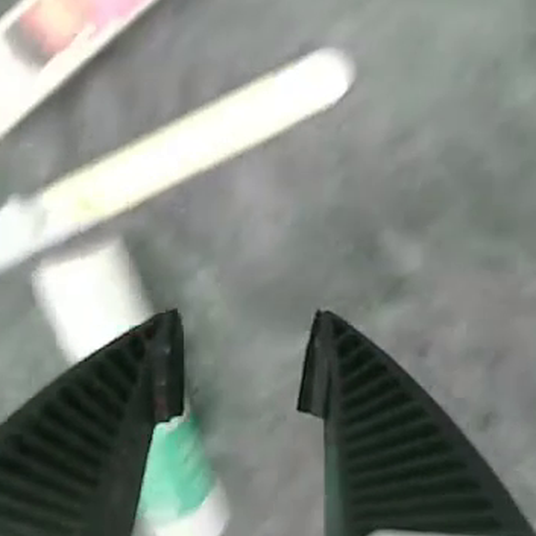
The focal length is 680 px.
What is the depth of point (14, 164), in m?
0.157
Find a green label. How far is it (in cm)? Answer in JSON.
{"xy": [176, 485], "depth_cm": 16.3}
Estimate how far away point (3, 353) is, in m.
0.176
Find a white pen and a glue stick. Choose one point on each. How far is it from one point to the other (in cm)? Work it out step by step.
White pen: pixel (261, 110), depth ~ 14.9 cm
Glue stick: pixel (90, 292), depth ~ 15.8 cm
Difference across the image ~ 5.7 cm
Depth difference = 15.8 - 14.9 = 0.9 cm
Total distance = sqrt(difference across the image**2 + depth difference**2) = sqrt(5.7**2 + 0.9**2) = 5.8 cm
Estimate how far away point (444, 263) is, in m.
0.168
